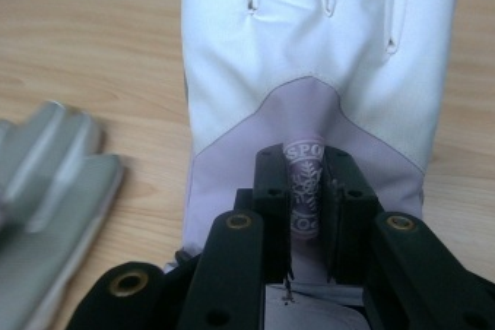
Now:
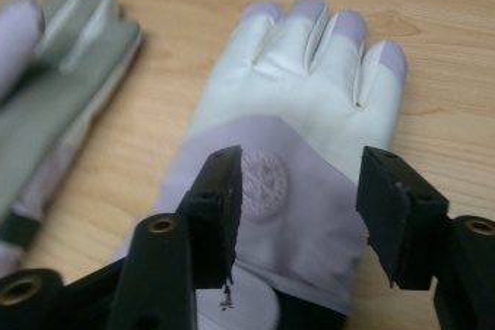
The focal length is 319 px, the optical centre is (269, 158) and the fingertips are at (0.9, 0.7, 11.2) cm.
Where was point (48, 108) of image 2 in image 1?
[14, 289]
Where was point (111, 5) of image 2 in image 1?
[91, 132]
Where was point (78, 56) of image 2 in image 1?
[51, 207]
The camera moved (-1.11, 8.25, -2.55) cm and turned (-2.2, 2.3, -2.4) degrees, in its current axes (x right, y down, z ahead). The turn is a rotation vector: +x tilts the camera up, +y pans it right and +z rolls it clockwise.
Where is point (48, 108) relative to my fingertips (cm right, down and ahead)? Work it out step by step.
Match in image 1: (14, 289)
Lens distortion: small
With the camera's turn undone = (14, 289) rotated by (2.2, -2.3, 2.4) degrees = (-9, 268)
Parallax in y = 268 − 108 = 160 px
Pixels from centre = 268 − 158 = 110 px
Depth = (focal length × move down − pixels from centre × move ahead) ÷ parallax = (319 × 8.25 − 110 × (-2.55)) ÷ 160 = (2631.75 − (-280.5)) ÷ 160 = 2912.25 ÷ 160 = 18.2 cm
Right of the camera = (x − centre x) × depth ÷ focal length = (48 − 269) × 18.2 ÷ 319 = -12.6 cm
Down from the camera = (y − centre y) × depth ÷ focal length = (108 − 158) × 18.2 ÷ 319 = -2.9 cm
From the fingertips = (right, down, depth) − fingertips = (-12.6, -2.9, 18.2) − (0.9, 0.7, 11.2) = (-13.5, -3.6, 7.0) cm
If I closed now, would that point be between the fingertips? no
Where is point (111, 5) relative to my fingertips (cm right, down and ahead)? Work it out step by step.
Match in image 1: (91, 132)
Lens distortion: small
With the camera's turn undone = (91, 132) rotated by (2.2, -2.3, 2.4) degrees = (75, 111)
Parallax in y = 111 − 5 = 106 px
Pixels from centre = 111 − 158 = -47 px
Depth = (focal length × move down − pixels from centre × move ahead) ÷ parallax = (319 × 8.25 − (-47) × (-2.55)) ÷ 106 = (2631.75 − 119.85) ÷ 106 = 2511.9 ÷ 106 = 23.7 cm
Right of the camera ≈ -11.9 cm
Down from the camera ≈ -11.6 cm
From the fingertips = (right, down, depth) − fingertips = (-11.9, -11.6, 23.7) − (0.9, 0.7, 11.2) = (-12.8, -12.3, 12.5) cm
If I closed now, would that point be between the fingertips? no
